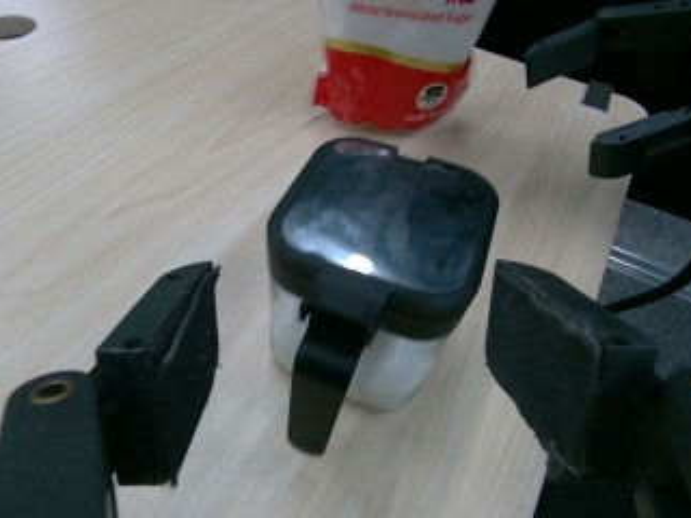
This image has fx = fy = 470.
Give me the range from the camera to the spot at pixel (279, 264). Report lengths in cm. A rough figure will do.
16 centimetres
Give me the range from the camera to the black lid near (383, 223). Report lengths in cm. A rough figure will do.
16 centimetres
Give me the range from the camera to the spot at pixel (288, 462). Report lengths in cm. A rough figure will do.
19 centimetres
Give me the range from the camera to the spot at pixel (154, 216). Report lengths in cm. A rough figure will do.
27 centimetres
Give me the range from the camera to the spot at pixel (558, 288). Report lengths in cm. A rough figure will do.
9 centimetres
